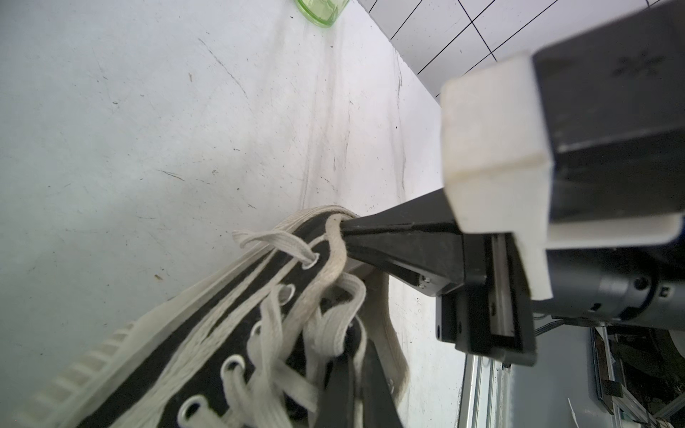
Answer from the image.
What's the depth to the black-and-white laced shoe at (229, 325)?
Estimated at 9 centimetres.
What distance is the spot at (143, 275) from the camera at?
Looks like 15 centimetres.
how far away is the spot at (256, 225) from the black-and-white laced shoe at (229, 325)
I'd say 12 centimetres.
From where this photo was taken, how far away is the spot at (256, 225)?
The spot at (256, 225) sits about 20 centimetres away.
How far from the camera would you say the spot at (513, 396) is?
About 35 centimetres.
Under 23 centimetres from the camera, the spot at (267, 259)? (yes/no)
yes
